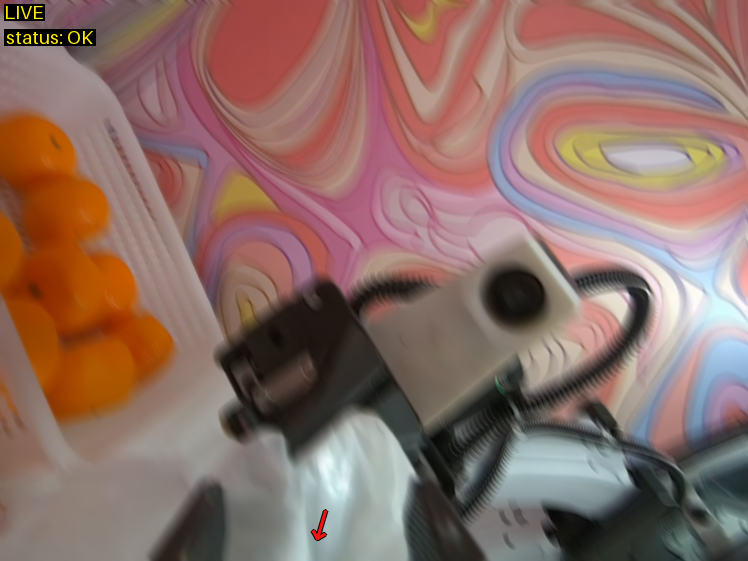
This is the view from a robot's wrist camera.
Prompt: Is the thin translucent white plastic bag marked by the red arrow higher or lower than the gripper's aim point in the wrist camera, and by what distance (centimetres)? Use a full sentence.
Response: In the wrist camera image, the vertical offset of the thin translucent white plastic bag marked by the red arrow from the gripper's pointing line is 2.3 cm down.

